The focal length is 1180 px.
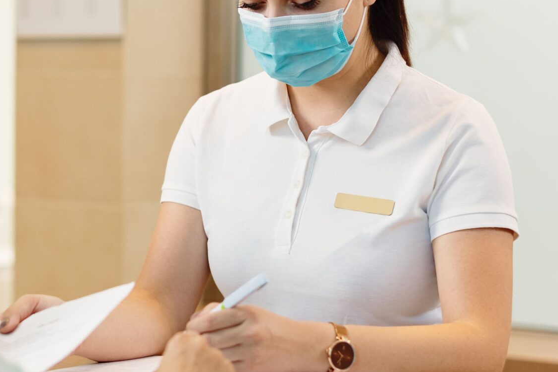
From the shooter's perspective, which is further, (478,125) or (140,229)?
(140,229)

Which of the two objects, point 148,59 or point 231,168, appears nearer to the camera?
point 231,168

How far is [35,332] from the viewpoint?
1.39m

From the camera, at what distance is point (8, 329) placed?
1.49 metres

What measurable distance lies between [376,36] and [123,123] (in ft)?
4.85

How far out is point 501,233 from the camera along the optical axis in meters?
1.66

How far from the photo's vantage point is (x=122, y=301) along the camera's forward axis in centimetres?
169

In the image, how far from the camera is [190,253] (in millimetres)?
1893

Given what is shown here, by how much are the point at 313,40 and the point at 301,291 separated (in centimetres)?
38

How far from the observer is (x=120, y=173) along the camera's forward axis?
3.29 m

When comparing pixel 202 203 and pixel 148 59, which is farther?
pixel 148 59

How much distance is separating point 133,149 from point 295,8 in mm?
1600

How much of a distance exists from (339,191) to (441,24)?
64.9 inches

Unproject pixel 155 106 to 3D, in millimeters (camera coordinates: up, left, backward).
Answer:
(230, 357, -3391)

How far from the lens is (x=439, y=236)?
1.68 m

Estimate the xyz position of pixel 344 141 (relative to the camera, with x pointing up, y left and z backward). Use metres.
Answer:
(0.07, -0.10, -1.80)

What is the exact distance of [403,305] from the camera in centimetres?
175

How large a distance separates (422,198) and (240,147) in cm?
34

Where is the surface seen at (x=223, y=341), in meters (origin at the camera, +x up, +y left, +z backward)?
(-0.18, 0.06, -1.39)

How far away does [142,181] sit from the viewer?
337cm

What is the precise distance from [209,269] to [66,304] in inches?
18.1
